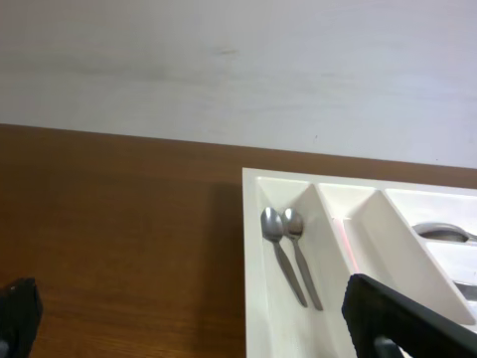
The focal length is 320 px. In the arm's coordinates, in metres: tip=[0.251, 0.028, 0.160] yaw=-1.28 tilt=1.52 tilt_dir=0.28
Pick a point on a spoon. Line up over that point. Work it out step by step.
Spoon: at (291, 218)
Spot straight below the gripper: below the image
Gap right in the image ≈ 0.130 m
Gap up in the image ≈ 0.262 m
Image right, in the arm's axes = (cos(yaw), sin(yaw)) = (cos(-1.28), sin(-1.28)) = (0.287, -0.958)
Image up, in the arm's axes = (-sin(yaw), cos(yaw)) = (0.958, 0.287)
Move = gap right × image right + gap up × image up = 0.130 × (0.287, -0.958) + 0.262 × (0.958, 0.287) = (0.288, -0.049) m
New position = tip + move = (0.251, 0.028) + (0.288, -0.049) = (0.539, -0.021) m
Distance to move = √(0.288² + (-0.049)²) = 0.292 m
Lined up already (within 0.02 m)? 0.292 ≥ 0.02, so no
